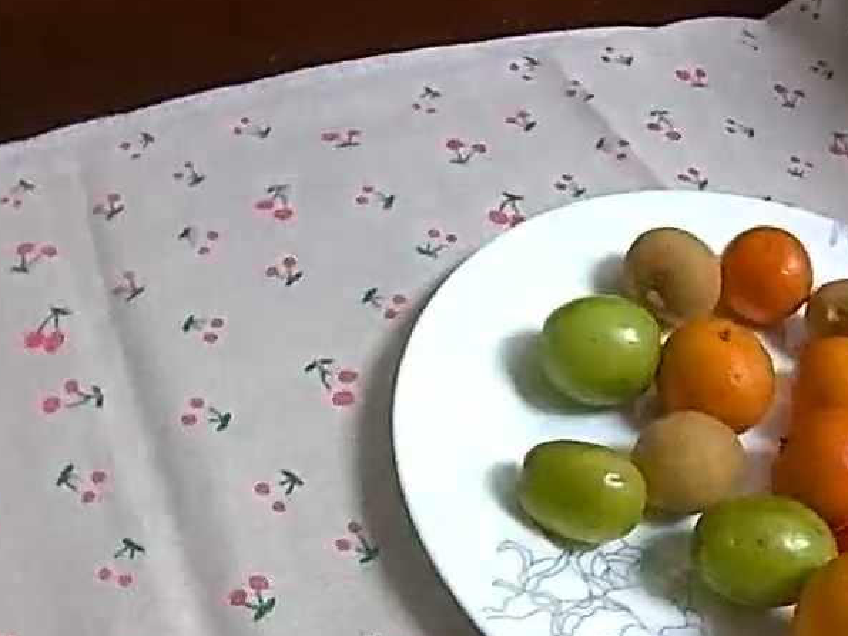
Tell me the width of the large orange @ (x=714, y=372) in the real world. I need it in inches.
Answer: approx. 1.3 in
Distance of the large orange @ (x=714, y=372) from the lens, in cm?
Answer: approx. 27.2 cm
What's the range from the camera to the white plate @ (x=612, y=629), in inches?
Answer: approx. 9.5 in
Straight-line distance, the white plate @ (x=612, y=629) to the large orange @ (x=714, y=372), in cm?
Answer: approx. 7.5 cm
